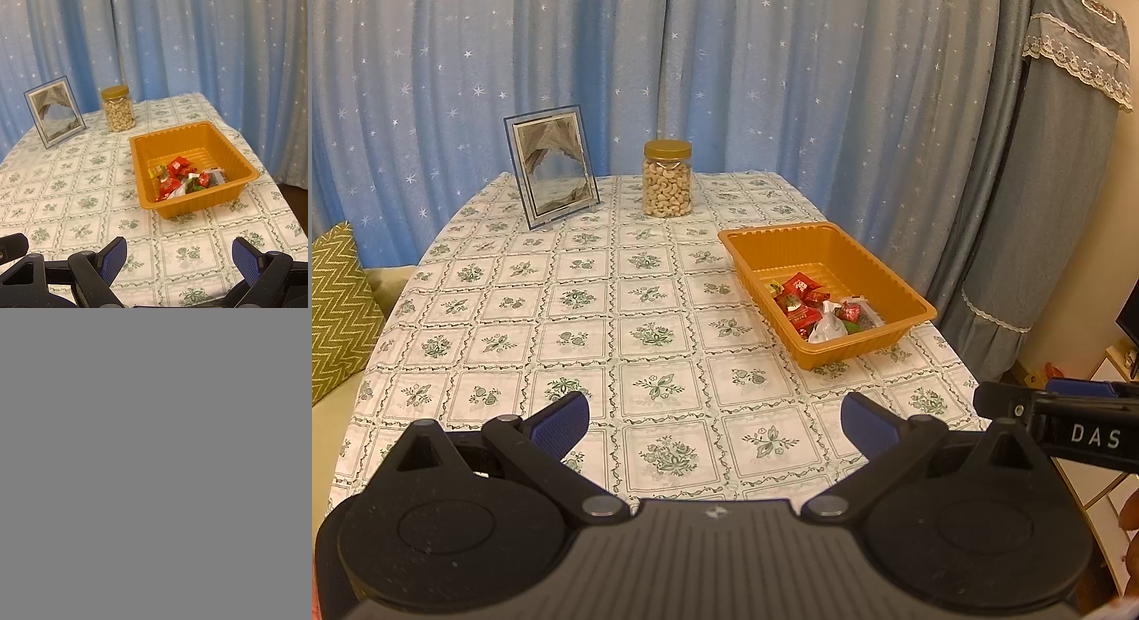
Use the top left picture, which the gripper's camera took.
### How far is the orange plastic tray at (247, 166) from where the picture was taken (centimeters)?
43.4 cm.

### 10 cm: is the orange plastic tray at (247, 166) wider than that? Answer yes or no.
Yes.

